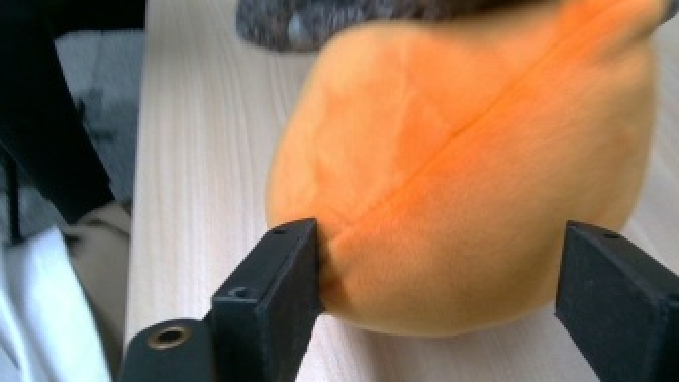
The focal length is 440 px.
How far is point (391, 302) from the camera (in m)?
0.10
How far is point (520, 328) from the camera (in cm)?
17.7
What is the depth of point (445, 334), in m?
0.13
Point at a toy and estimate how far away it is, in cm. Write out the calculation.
Location: (463, 168)
Endpoints: (448, 26), (508, 321)
Size in the image = √((508 − 448)² + (321 − 26)²) = 301 px
Actual size ≈ 7.4 cm
Depth = focal length × actual size / size in the image = 440 × 7.4 / 301 = 10.8 cm
